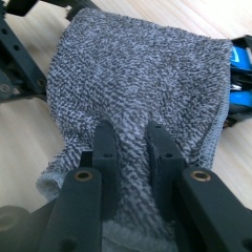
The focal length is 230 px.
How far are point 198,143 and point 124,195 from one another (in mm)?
44

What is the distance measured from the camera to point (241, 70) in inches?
6.53

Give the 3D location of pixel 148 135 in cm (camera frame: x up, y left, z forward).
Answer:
(-0.4, -0.9, 9.2)

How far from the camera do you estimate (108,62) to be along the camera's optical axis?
130mm

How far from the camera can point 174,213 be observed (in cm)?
7.8

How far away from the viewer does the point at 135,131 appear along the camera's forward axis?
0.306ft

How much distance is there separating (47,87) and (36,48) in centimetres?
9.7

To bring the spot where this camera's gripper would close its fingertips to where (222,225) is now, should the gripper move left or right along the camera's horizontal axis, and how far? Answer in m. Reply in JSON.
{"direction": "right", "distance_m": 0.022}

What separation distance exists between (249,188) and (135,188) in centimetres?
11.9

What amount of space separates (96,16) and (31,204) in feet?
0.451

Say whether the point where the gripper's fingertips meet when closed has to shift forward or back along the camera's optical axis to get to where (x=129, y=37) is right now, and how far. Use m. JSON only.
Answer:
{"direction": "forward", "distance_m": 0.036}

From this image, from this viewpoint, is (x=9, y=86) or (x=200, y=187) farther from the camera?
(x=9, y=86)

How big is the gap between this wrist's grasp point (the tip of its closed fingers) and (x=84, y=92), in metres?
0.032

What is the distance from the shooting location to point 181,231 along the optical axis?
0.072 meters

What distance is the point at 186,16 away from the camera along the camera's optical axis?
0.750 feet

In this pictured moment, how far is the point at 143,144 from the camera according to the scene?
9.0 cm

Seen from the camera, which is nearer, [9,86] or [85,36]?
[9,86]

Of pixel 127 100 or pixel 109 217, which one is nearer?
pixel 109 217

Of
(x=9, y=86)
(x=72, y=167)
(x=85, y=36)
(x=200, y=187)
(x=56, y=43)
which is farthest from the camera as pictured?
(x=56, y=43)

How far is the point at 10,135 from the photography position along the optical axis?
163 millimetres

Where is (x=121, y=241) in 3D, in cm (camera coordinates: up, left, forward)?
(-4.0, 0.2, 7.9)

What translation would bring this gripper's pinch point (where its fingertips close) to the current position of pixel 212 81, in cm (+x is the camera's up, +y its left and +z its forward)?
(3.1, -4.8, 1.6)

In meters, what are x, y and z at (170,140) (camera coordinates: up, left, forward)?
(-0.005, -0.016, 0.086)

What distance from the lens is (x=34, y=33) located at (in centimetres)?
20.4

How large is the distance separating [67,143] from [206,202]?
0.064 m

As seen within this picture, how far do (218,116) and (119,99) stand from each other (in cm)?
5.0

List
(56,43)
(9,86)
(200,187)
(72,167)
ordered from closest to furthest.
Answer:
(200,187), (72,167), (9,86), (56,43)
